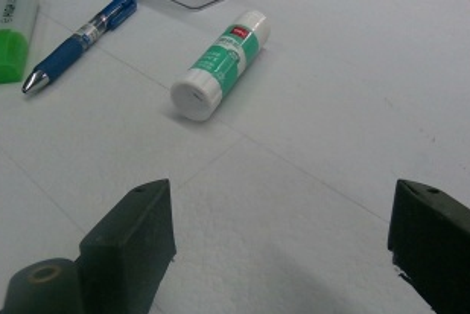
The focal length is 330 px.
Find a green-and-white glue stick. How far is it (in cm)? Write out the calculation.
Location: (221, 64)
Edges: (207, 51), (238, 80)
Size in the image = √((238 − 207)² + (80 − 51)²) = 42 px
Real size ≈ 2.4 cm
Distance from the camera = focal length × real size ÷ size in the image = 330 × 2.4 ÷ 42 = 18.9 cm
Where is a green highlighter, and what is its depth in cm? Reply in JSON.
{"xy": [3, 40], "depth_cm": 20.7}
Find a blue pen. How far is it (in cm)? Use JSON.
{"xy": [81, 43], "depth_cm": 22.2}
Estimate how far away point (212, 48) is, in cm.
19.5
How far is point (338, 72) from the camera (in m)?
0.23
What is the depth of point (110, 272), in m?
0.07
